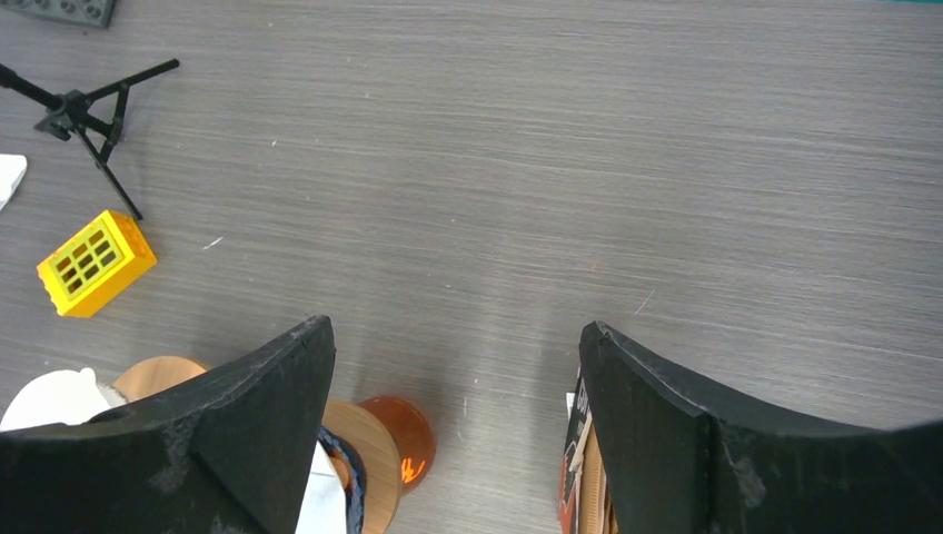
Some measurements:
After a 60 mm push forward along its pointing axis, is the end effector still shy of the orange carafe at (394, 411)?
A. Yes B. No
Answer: A
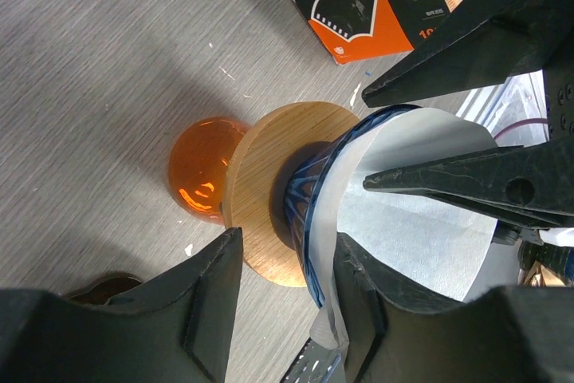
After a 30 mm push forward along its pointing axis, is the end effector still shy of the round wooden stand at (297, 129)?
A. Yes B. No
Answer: A
